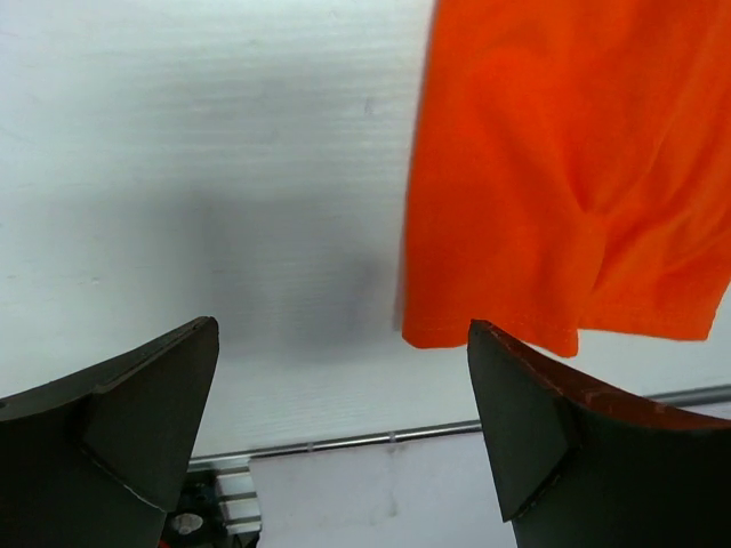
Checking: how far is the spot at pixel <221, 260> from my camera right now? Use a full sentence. Relative to the camera, the spot at pixel <221, 260> sits at a depth of 20.6 cm.
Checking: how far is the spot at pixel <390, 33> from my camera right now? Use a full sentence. Relative to the camera, the spot at pixel <390, 33> sits at a depth of 16.5 cm.
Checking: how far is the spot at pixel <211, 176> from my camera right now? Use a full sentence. Relative to the camera, the spot at pixel <211, 176> sits at a depth of 18.4 cm.
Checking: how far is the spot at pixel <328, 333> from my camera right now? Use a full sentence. Relative to the camera, the spot at pixel <328, 333> sits at a depth of 23.8 cm.
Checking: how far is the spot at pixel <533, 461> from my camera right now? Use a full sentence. Relative to the camera, the spot at pixel <533, 461> sits at a depth of 9.3 cm.
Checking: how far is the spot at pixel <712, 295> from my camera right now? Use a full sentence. Relative to the camera, the spot at pixel <712, 295> sits at a depth of 24.5 cm.
